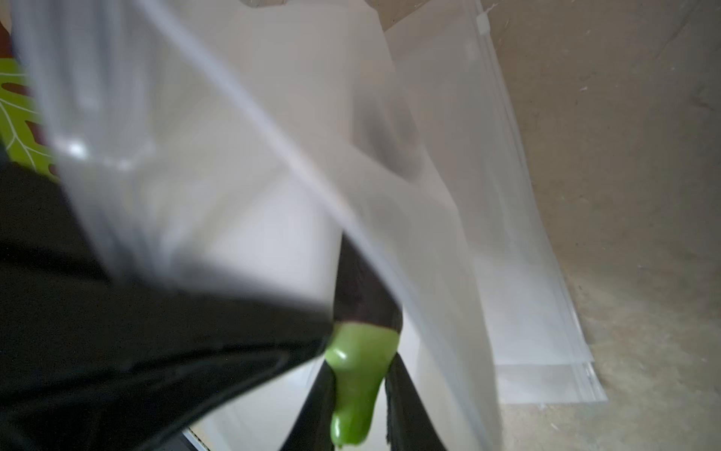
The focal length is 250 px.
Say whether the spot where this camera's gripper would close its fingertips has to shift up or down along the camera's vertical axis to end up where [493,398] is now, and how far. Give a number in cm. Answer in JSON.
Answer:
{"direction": "down", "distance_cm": 6.1}

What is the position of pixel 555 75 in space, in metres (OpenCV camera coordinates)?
(0.129, -0.091, 0.165)

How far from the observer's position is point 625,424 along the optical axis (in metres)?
0.148

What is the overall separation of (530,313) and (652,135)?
119 millimetres

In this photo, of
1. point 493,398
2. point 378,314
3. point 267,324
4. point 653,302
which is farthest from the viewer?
point 493,398

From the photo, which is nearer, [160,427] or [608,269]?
[160,427]

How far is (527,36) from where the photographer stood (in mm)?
172

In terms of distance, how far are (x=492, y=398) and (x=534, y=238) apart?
0.106 metres

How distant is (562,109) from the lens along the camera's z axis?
163 millimetres

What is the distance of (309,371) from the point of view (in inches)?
9.11

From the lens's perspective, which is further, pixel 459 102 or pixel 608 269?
pixel 459 102

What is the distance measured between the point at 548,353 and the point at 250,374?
0.180 metres

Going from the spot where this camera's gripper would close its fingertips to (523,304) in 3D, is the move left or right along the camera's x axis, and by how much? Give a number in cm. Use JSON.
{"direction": "right", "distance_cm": 10.8}

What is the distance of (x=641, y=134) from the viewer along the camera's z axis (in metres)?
0.148

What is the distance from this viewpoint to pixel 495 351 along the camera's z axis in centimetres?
17.4

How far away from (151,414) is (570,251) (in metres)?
0.212

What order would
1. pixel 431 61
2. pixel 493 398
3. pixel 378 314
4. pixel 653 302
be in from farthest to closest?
pixel 431 61 → pixel 493 398 → pixel 653 302 → pixel 378 314

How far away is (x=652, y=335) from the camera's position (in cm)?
14.4

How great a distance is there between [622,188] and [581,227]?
29 mm

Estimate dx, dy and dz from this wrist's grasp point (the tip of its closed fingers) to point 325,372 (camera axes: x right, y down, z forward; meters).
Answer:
(-0.011, -0.007, -0.014)

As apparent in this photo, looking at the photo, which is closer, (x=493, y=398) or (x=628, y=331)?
(x=628, y=331)

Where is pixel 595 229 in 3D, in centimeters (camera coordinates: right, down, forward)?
(14.5, 0.3, 15.5)

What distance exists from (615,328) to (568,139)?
11.0 centimetres

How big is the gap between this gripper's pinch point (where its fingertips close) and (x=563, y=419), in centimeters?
15.7

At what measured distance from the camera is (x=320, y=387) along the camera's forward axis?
74mm

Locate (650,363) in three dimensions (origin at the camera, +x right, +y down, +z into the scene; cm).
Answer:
(16.6, 7.4, 14.4)

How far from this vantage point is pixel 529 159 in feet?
0.558
